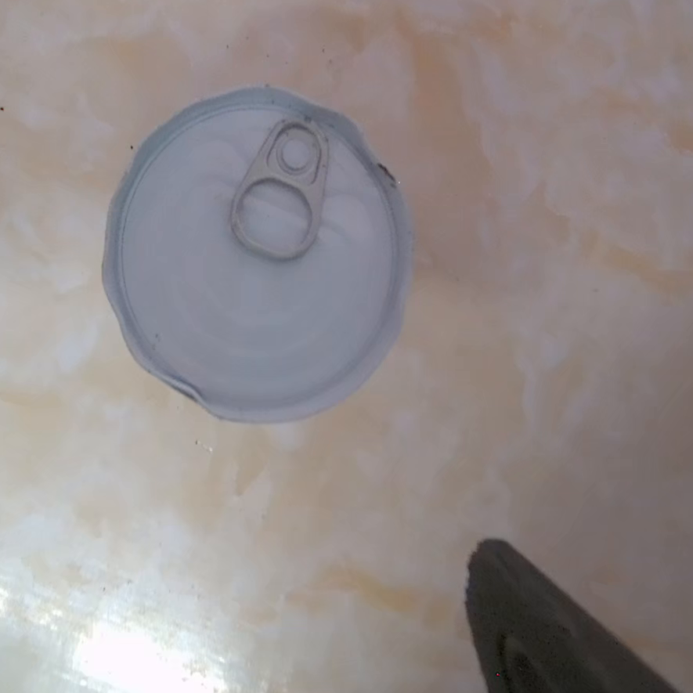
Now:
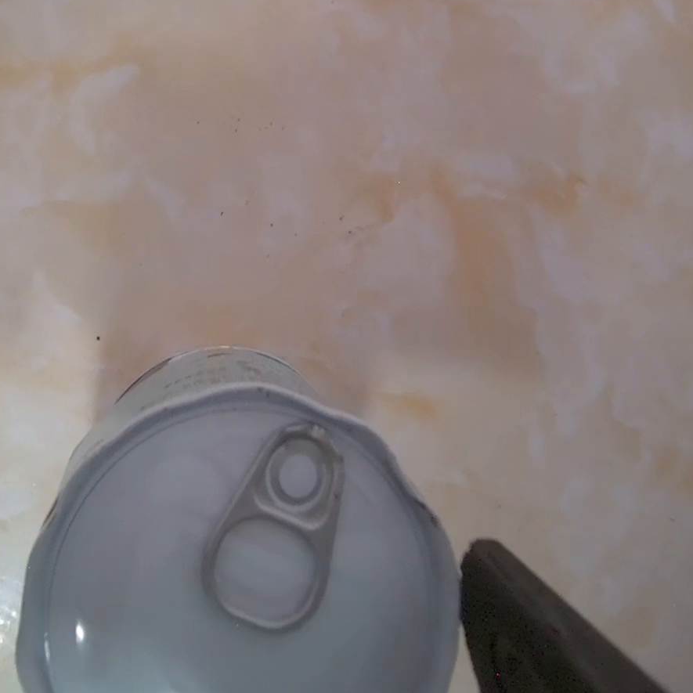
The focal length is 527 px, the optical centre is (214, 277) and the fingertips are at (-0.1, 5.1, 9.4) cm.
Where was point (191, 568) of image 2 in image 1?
[222, 217]
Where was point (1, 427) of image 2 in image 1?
[56, 219]
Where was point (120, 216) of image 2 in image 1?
[145, 49]
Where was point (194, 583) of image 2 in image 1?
[224, 227]
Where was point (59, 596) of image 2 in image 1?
[130, 242]
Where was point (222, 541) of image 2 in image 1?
[243, 198]
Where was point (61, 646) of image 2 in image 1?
[133, 279]
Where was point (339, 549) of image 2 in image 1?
[326, 204]
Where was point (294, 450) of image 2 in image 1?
[293, 136]
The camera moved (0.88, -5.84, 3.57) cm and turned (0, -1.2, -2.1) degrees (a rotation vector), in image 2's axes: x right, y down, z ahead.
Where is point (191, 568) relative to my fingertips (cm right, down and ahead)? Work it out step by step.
In image 1: (222, 217)
Lens distortion: small
With the camera's turn undone = (222, 217) rotated by (0, 1.2, 2.1) degrees = (235, 218)
Parallax in y = 218 - 568 = -350 px
Pixels from centre = 218 - 277 = -59 px
Depth = (focal length * move down - pixels from centre * move ahead) / parallax = (527 * (-5.84) - (-59) * 3.57) / (-350) = (-3077.68 - (-210.63)) / (-350) = -2867.05 / (-350) = 8.2 cm
Right of the camera: about -0.4 cm
Down from the camera: about 4.3 cm
From the fingertips = (right, down, depth) - fingertips = (-0.4, 4.3, 8.2) - (-0.1, 5.1, 9.4) = (-0.3, -0.8, -1.2) cm
Between the fingers? maybe
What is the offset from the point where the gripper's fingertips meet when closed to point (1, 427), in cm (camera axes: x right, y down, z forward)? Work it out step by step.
In image 1: (56, 219)
Lens distortion: small
With the camera's turn undone = (56, 219) rotated by (0, 1.2, 2.1) degrees = (70, 214)
Parallax in y = 214 - 427 = -213 px
Pixels from centre = 214 - 277 = -63 px
Depth = (focal length * move down - pixels from centre * move ahead) / parallax = (527 * (-5.84) - (-63) * 3.57) / (-213) = (-3077.68 - (-224.91)) / (-213) = -2852.77 / (-213) = 13.4 cm
Right of the camera: about -5.4 cm
Down from the camera: about 3.6 cm
From the fingertips = (right, down, depth) - fingertips = (-5.4, 3.6, 13.4) - (-0.1, 5.1, 9.4) = (-5.3, -1.5, 4.0) cm
Between the fingers? no
